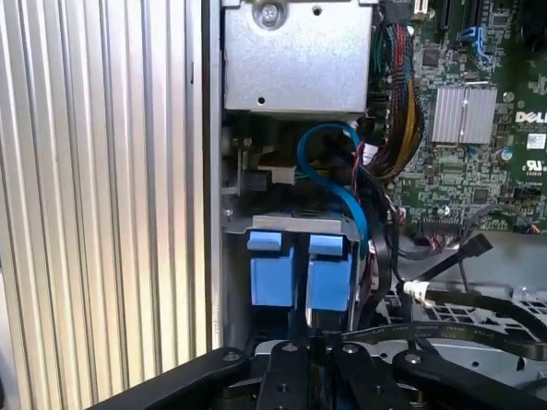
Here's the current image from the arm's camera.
**Question:** distance the motherboard at pixel (484, 109) and pixel (453, 226)
A rough figure will do. Don't guess: give 'can't see it' if it isn't shown.
**Answer:** 9 centimeters

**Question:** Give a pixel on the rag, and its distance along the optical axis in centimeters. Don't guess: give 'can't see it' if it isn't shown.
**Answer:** can't see it

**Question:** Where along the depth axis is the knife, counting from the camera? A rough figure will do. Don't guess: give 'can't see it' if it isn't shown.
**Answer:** can't see it

